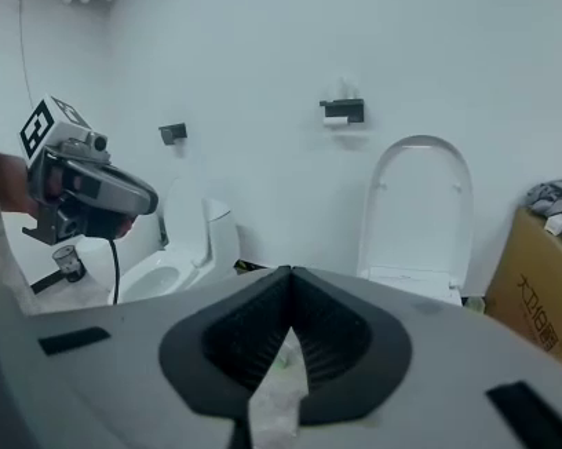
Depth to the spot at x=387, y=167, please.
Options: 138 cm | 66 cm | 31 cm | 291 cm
66 cm
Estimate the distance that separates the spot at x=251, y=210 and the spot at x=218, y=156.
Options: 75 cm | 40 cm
40 cm
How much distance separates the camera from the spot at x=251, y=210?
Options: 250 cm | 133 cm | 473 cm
133 cm
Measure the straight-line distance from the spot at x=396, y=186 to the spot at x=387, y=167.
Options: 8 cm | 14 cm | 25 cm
8 cm
